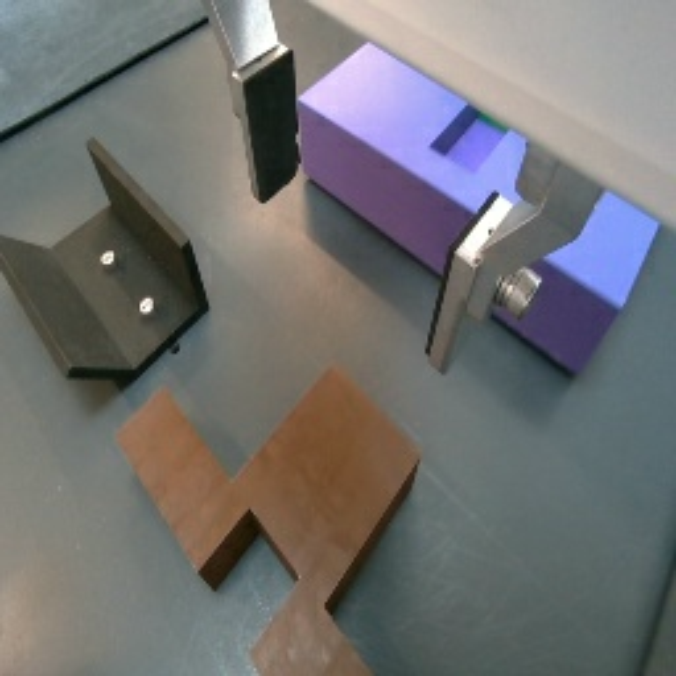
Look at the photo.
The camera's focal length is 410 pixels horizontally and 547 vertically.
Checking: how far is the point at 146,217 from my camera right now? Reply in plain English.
Close to 26.2 centimeters.

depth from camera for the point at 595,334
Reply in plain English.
22.4 centimeters.

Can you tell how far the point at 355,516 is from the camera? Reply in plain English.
It's about 18.7 centimeters away.

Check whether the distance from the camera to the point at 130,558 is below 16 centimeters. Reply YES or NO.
NO

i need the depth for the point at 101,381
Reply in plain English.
25.8 centimeters, roughly.

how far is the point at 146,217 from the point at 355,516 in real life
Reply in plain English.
roughly 19.0 centimeters

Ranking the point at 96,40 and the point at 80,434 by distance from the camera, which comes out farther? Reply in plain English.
The point at 96,40, it's more distant.

